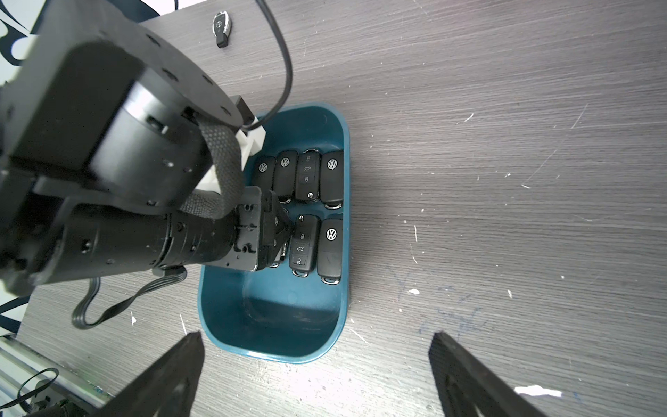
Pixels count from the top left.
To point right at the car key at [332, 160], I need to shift 7 mm right and 11 mm up.
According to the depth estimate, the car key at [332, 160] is 284 mm from the camera.
